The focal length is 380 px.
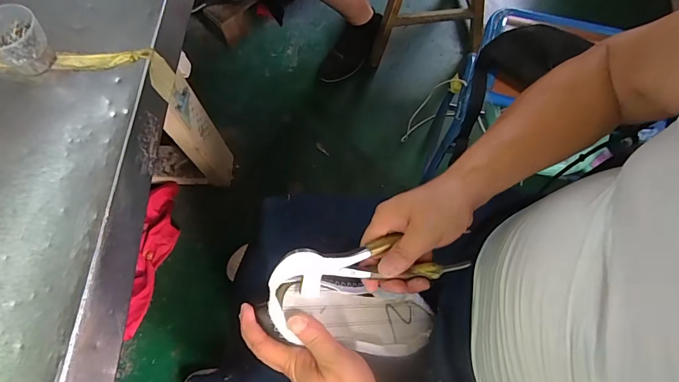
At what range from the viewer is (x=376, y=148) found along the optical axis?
1.185 metres

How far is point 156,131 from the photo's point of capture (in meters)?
0.443

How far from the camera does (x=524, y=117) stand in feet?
1.265

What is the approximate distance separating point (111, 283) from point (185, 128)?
504mm

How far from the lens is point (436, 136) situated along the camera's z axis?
114.4 cm

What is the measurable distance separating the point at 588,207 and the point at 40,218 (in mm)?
515

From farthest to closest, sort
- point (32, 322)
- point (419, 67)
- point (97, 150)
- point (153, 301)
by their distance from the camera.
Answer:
point (419, 67) > point (153, 301) > point (97, 150) > point (32, 322)

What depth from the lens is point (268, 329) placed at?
1.170ft

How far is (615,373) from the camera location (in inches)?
9.86

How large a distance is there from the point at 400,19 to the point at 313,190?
1.844 ft

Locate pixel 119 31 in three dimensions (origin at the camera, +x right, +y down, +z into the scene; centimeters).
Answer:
(-25.7, -18.7, 45.0)

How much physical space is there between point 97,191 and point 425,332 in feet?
1.262

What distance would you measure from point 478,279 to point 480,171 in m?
0.124

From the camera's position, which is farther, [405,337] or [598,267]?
[405,337]

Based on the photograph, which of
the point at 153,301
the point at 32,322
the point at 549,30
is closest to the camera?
the point at 32,322

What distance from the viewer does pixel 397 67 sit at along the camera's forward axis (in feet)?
4.115

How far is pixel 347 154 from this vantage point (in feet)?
3.835

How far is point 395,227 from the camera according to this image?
0.362 meters

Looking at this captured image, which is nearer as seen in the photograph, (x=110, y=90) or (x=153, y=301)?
(x=110, y=90)

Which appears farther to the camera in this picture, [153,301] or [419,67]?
[419,67]

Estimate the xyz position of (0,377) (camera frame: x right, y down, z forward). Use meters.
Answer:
(-0.289, 0.158, 0.327)

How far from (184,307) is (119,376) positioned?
210mm

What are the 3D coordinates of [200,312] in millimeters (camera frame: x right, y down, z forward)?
(-363, 318, 1007)
